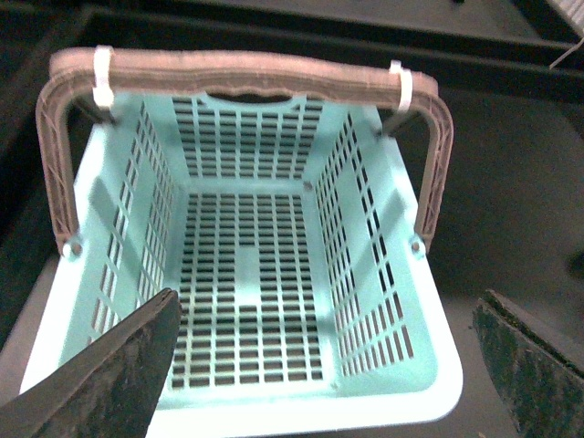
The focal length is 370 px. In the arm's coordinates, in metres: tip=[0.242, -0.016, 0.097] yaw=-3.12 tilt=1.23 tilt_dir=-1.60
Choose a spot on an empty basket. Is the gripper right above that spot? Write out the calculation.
Empty basket: pixel (247, 275)
Spot straight below the gripper: (267, 421)
Error right in the image ≈ -0.019 m
Error up in the image ≈ 0.207 m
Image right, in the arm's axes = (cos(yaw), sin(yaw)) = (cos(-3.12), sin(-3.12)) = (-1.000, -0.022)
Image up, in the arm's axes = (-sin(yaw), cos(yaw)) = (0.022, -1.000)
Move = error right · image right + error up · image up = -0.019 · (-1.000, -0.022) + 0.207 · (0.022, -1.000) = (0.024, -0.207) m
Target = tip + move = (0.242, -0.016) + (0.024, -0.207) = (0.266, -0.223) m
Distance to move = √(0.024² + (-0.207)²) = 0.208 m
Lined up (within 0.02 m)? 0.208 ≥ 0.02, so no
